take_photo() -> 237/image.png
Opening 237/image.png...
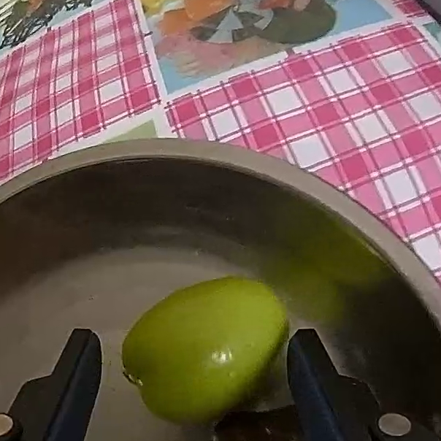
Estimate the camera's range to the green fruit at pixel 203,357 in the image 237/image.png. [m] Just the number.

0.112

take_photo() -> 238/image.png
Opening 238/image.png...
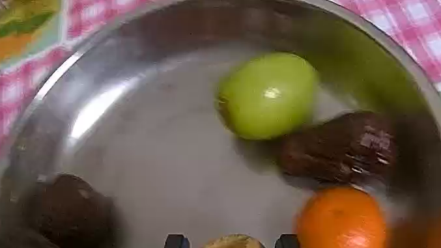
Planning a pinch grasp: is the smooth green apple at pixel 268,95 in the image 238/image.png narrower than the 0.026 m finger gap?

nope

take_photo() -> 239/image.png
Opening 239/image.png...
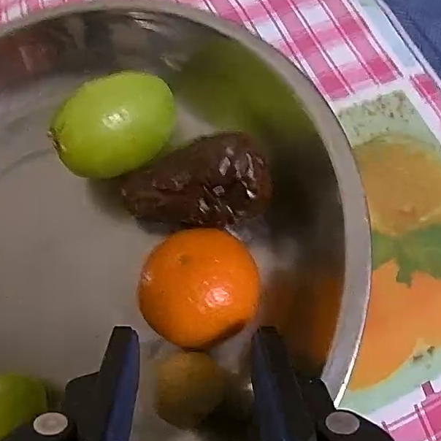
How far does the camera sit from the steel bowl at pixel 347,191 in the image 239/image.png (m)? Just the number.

0.131

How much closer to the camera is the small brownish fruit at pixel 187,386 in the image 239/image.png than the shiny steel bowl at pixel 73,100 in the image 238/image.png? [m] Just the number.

0.092

